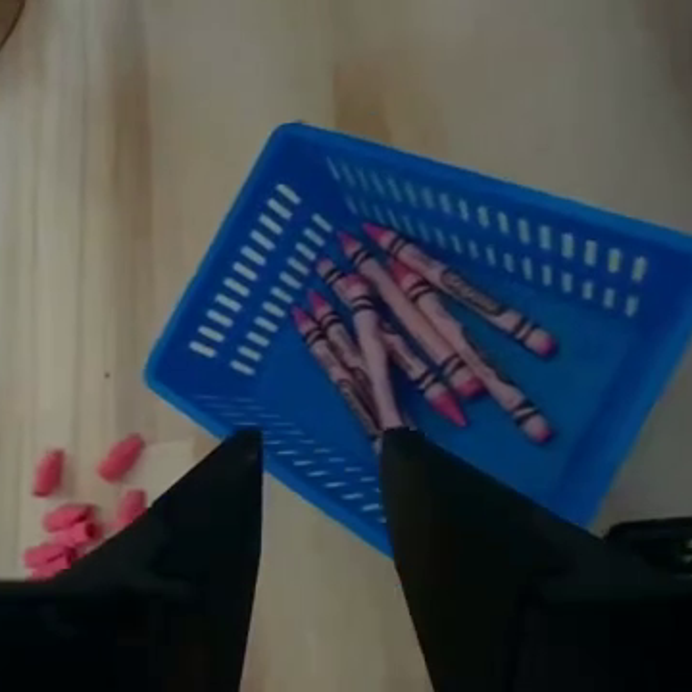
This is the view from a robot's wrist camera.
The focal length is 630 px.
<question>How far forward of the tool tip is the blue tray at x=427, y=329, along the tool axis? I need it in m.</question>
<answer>0.127 metres</answer>
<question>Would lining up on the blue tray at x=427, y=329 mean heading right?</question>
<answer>yes</answer>
